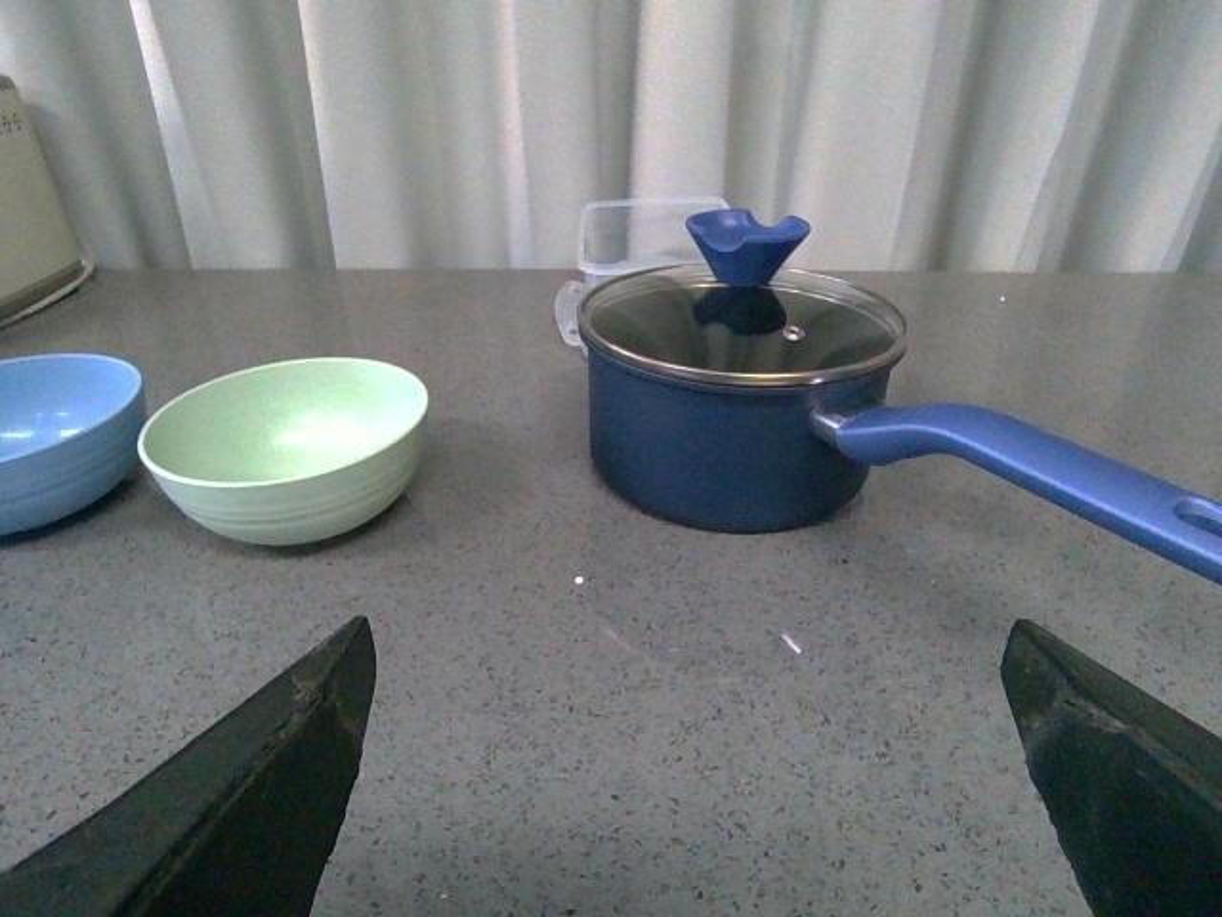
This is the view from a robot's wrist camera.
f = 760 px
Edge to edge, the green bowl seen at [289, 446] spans 11.8 centimeters.
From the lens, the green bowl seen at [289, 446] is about 43.5 centimeters away.
